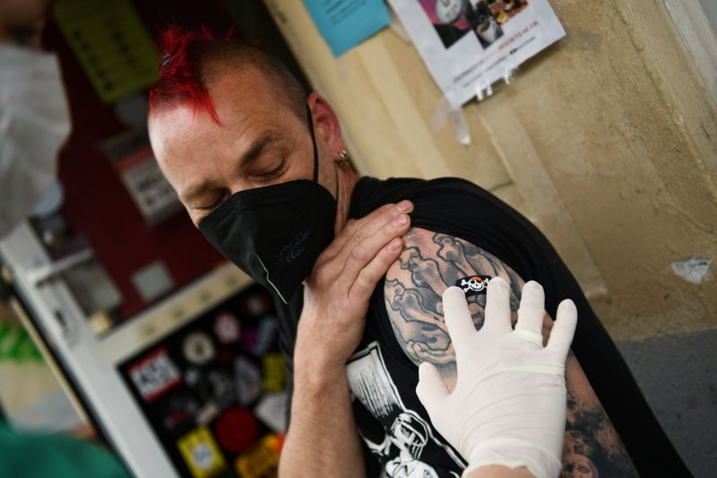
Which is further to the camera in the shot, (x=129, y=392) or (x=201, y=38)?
(x=129, y=392)

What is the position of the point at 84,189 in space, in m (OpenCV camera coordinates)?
(-1.51, -0.27, 3.65)

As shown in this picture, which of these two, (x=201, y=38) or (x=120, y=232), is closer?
(x=201, y=38)

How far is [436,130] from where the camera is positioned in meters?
2.18

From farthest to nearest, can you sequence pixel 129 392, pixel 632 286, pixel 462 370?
pixel 129 392 → pixel 632 286 → pixel 462 370

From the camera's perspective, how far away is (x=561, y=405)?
1.15 metres

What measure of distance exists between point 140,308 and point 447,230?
8.66 ft

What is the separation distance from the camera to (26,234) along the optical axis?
335 cm

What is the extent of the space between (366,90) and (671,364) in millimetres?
1328

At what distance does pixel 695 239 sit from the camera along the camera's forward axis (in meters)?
1.70

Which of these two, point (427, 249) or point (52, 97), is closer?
point (427, 249)

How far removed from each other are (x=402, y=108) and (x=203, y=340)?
1.89 meters

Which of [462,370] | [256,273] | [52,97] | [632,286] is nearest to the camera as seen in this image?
[462,370]

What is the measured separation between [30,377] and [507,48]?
10.3 feet

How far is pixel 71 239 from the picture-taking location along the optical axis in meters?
3.61

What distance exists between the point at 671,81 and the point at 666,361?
0.82m

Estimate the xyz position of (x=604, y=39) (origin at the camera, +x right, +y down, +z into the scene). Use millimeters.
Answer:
(596, -485, 1605)

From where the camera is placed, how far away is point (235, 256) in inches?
61.8

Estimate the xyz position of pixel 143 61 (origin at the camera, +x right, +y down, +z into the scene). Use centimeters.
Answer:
(-120, -100, 372)

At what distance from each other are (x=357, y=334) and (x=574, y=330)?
0.48 m

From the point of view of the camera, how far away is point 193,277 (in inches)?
150

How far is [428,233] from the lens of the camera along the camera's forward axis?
4.59 ft

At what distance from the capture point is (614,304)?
6.61 feet
